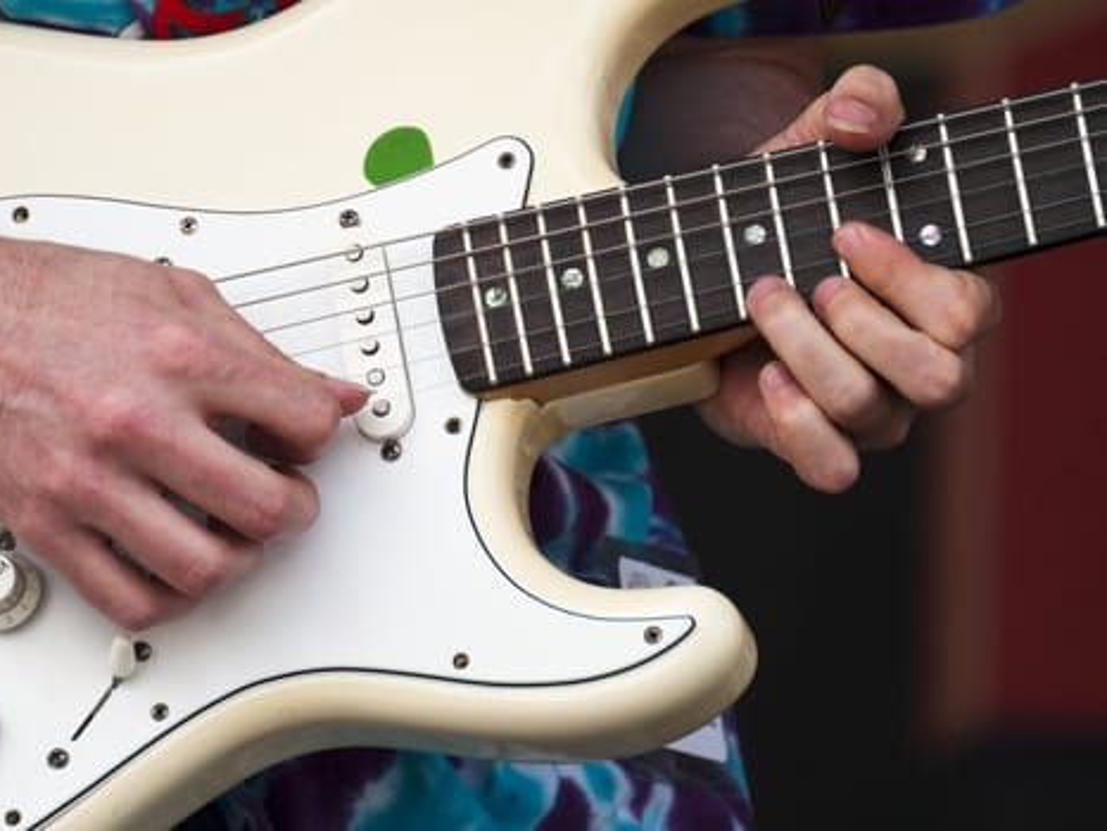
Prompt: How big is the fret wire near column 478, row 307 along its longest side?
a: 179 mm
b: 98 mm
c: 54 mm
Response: c

